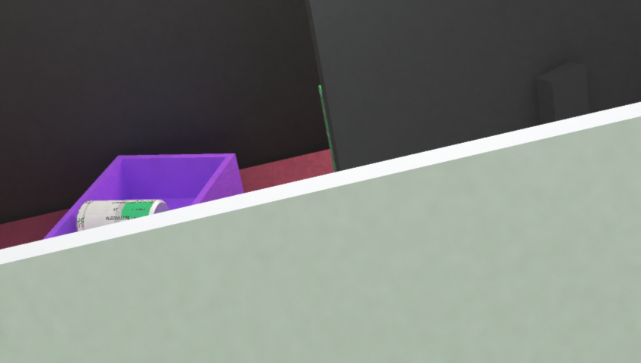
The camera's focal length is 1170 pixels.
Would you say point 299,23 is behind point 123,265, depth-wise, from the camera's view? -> Yes
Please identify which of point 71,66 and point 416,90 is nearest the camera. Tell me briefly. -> Point 416,90 is closer.
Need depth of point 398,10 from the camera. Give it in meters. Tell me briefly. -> Around 1.19 meters.
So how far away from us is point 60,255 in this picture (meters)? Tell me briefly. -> 0.76 meters or so.
